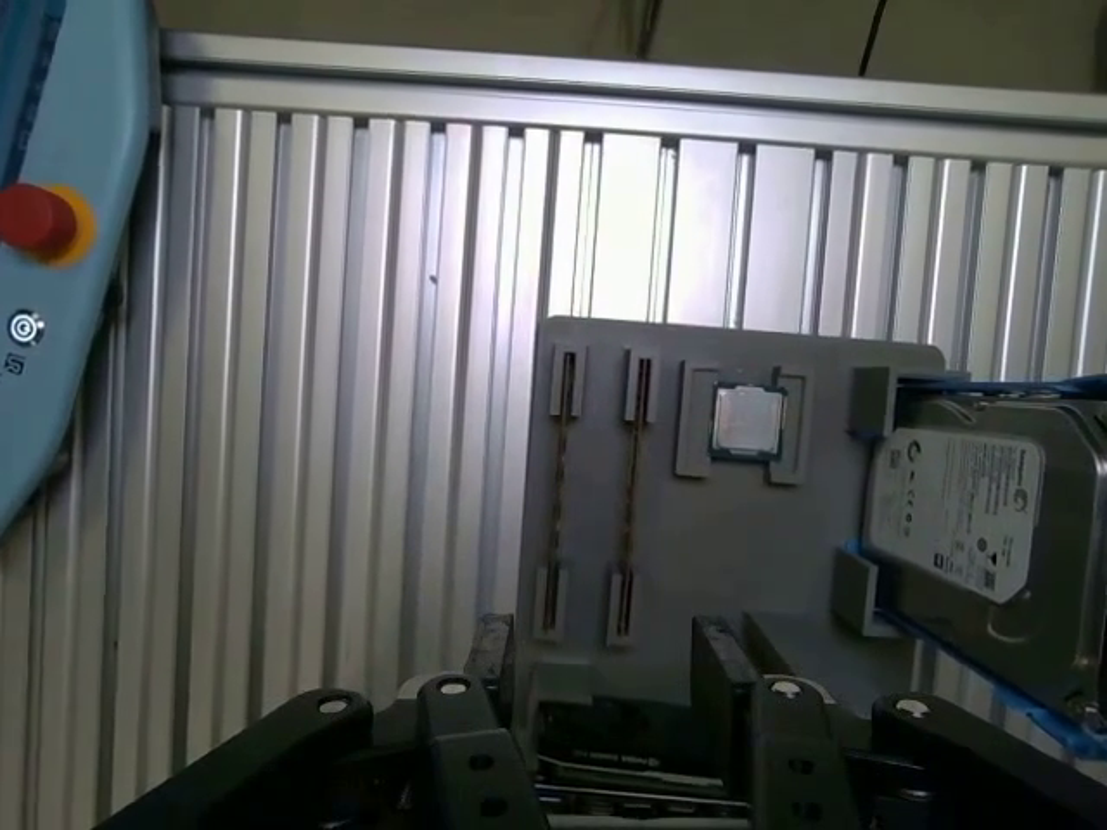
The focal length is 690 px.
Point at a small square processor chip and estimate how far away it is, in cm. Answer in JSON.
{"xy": [748, 421], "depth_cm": 33.1}
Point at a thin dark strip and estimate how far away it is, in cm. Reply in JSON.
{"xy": [559, 502], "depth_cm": 34.5}
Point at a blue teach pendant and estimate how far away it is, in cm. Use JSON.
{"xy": [52, 260], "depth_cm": 30.8}
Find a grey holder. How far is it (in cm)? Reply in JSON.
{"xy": [813, 573], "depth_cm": 34.6}
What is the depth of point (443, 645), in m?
0.35
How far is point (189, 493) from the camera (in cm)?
35.6
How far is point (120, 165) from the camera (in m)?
0.31
